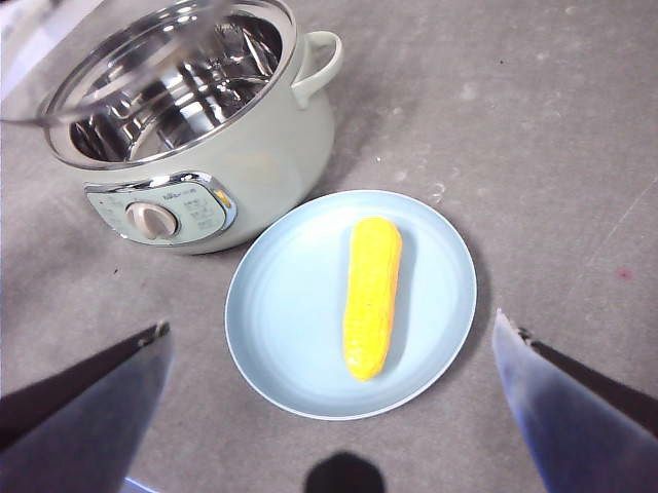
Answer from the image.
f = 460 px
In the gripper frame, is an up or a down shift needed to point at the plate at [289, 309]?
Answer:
Down.
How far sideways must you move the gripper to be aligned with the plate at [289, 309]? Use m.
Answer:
0.040 m left.
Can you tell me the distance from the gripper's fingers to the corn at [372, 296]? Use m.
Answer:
0.205 m.
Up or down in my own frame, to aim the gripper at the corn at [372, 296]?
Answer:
Down.
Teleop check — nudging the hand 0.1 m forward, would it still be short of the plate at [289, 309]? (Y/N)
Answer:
Y.
